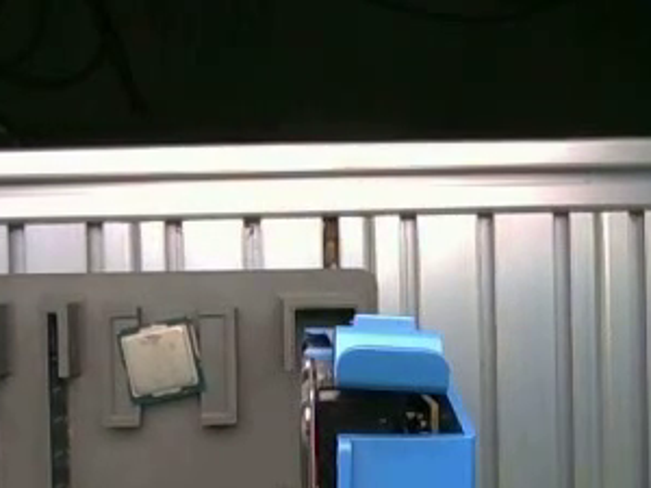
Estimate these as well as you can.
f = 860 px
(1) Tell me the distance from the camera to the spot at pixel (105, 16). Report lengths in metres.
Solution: around 1.28 meters
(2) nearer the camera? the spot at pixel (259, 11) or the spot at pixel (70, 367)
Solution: the spot at pixel (70, 367)
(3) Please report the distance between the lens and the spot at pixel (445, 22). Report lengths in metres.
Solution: around 1.30 meters
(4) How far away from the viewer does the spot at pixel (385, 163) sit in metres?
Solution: around 0.44 meters
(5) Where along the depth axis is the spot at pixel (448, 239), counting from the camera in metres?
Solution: around 0.44 meters
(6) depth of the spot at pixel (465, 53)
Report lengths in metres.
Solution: around 1.30 meters
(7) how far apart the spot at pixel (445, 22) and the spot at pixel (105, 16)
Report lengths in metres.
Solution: around 0.50 meters
